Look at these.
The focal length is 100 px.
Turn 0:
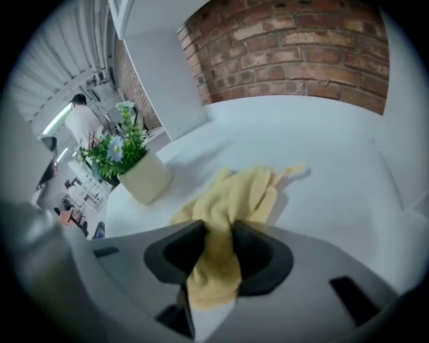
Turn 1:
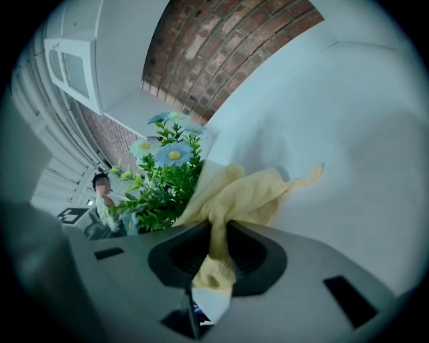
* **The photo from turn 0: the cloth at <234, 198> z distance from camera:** 0.11 meters
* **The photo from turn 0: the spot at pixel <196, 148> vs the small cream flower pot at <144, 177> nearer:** The small cream flower pot at <144, 177>
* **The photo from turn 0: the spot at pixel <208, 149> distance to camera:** 0.28 meters
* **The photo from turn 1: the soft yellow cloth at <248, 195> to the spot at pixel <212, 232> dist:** 0.06 meters
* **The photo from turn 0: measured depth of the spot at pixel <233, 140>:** 0.27 meters
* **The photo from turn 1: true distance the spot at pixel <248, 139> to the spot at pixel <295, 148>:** 0.14 meters
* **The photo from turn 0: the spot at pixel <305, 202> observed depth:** 0.10 meters
